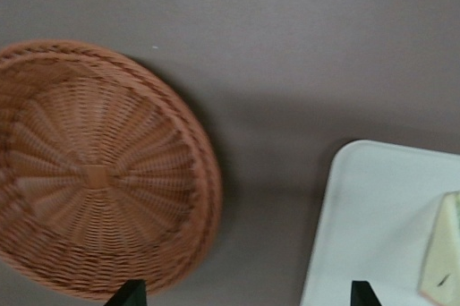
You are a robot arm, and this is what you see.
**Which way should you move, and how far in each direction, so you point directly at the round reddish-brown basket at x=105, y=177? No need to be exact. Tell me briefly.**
0.19 meters to the left and 0.01 meters up.

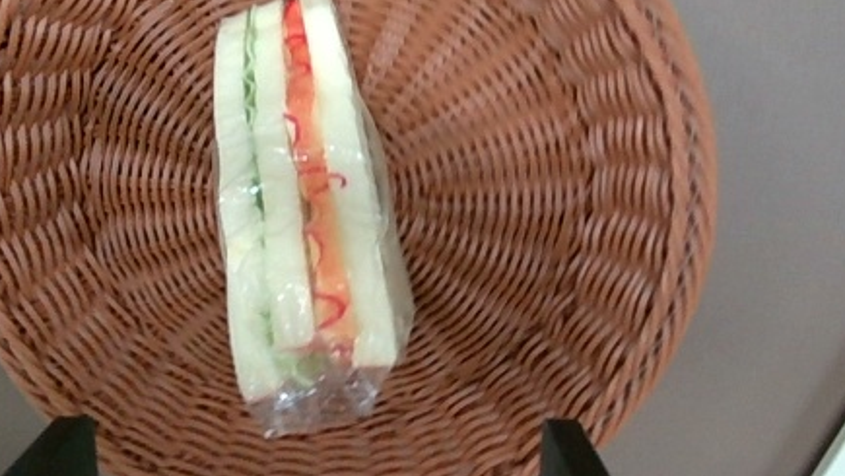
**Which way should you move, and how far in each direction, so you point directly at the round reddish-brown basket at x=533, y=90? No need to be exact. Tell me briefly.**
0.08 meters to the right and 0.07 meters up.

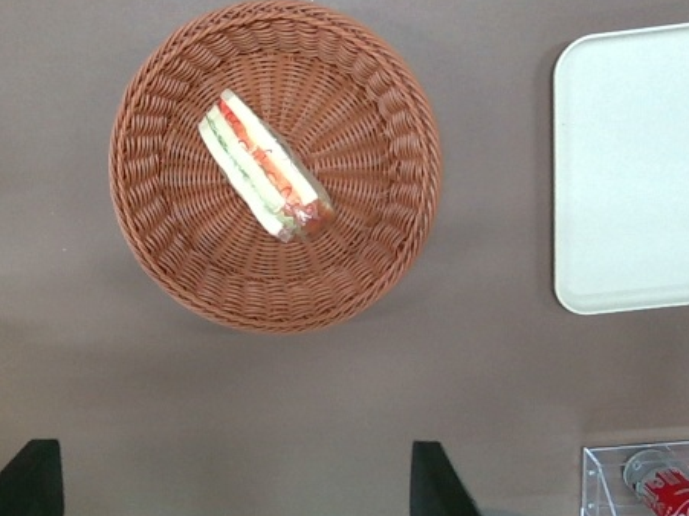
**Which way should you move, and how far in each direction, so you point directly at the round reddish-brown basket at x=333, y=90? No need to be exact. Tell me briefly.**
0.06 meters to the right and 0.14 meters up.

